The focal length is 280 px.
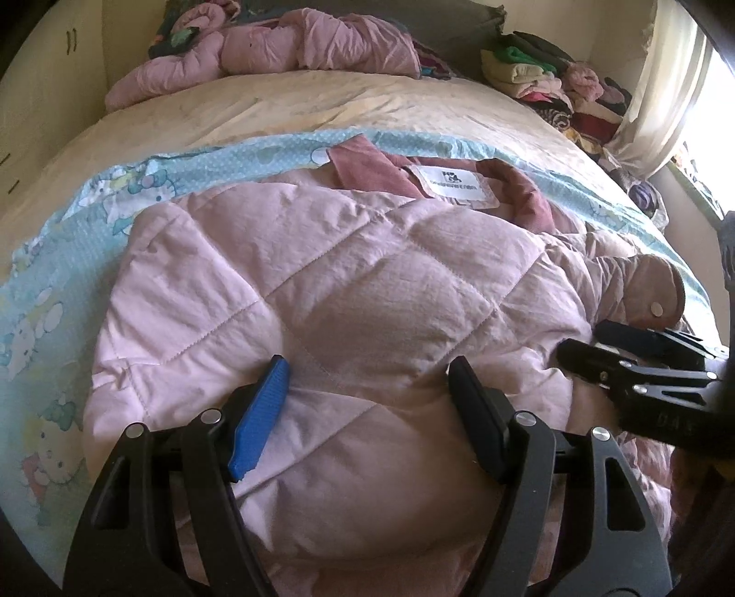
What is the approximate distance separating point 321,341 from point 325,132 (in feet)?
0.937

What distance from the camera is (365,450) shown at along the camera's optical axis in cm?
8.5

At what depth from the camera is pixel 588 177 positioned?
0.488 metres

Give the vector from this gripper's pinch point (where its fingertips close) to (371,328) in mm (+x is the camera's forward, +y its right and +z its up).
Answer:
(-23, 2, 21)

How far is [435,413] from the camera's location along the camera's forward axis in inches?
3.75

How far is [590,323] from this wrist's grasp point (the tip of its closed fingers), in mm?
138

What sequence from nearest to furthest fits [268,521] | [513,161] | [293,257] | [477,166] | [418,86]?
[268,521], [293,257], [477,166], [513,161], [418,86]

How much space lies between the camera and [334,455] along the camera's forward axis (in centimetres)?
8.4

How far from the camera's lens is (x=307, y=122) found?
15.33 inches

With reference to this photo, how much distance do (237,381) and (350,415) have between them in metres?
0.044

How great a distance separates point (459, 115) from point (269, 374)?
2.290 feet

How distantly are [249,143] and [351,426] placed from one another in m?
0.311

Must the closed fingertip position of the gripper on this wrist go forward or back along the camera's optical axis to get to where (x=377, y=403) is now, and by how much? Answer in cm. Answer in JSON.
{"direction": "back", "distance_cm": 3.2}

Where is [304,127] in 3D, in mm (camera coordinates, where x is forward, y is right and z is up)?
(373, -96, 253)

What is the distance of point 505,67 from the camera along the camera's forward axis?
3.295 ft

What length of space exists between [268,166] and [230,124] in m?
0.238

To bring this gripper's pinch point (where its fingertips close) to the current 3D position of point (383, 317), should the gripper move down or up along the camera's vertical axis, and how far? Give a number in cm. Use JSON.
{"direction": "up", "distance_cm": 2.5}

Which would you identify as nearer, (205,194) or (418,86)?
(205,194)

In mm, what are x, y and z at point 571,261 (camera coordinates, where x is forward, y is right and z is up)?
(148, 133, 20)

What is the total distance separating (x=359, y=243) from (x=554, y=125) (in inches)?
61.74

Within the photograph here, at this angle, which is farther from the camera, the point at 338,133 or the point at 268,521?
the point at 338,133

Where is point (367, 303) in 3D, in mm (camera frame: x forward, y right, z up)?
(111, 0, -4)

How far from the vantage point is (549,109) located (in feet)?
3.257

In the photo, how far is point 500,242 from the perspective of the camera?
0.134 m

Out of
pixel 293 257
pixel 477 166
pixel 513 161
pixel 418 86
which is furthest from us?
pixel 418 86

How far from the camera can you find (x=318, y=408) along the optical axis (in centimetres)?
9.5

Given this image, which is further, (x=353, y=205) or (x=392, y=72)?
(x=392, y=72)
